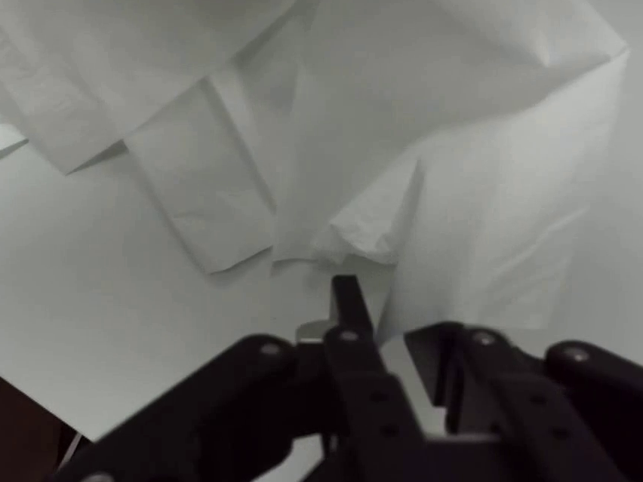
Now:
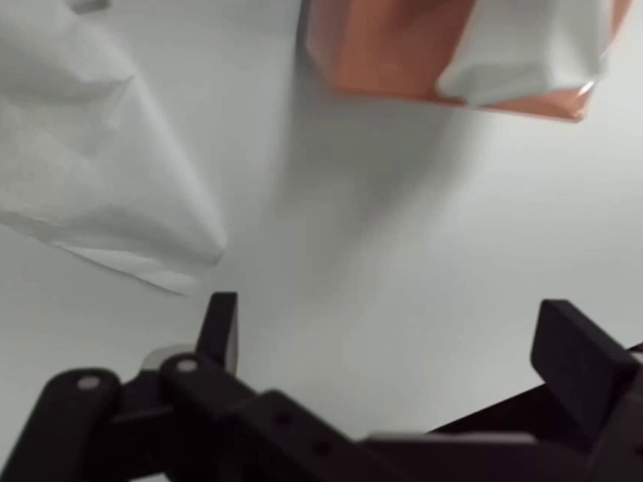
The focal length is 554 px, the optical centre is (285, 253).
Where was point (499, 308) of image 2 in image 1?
out of view
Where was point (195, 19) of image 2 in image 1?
out of view
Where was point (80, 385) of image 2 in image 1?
on the gripper
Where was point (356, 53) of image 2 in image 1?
out of view
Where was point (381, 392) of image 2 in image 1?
out of view
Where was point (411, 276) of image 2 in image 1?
out of view
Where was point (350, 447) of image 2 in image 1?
on the gripper
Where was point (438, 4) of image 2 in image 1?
out of view
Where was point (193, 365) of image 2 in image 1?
on the gripper
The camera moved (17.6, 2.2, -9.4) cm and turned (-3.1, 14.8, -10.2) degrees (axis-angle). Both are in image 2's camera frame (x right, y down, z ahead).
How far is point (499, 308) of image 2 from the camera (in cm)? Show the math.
In image 1: out of view, so can't triangulate
Depth: about 45.9 cm
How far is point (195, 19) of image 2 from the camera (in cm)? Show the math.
In image 1: out of view, so can't triangulate
Depth: about 32.0 cm
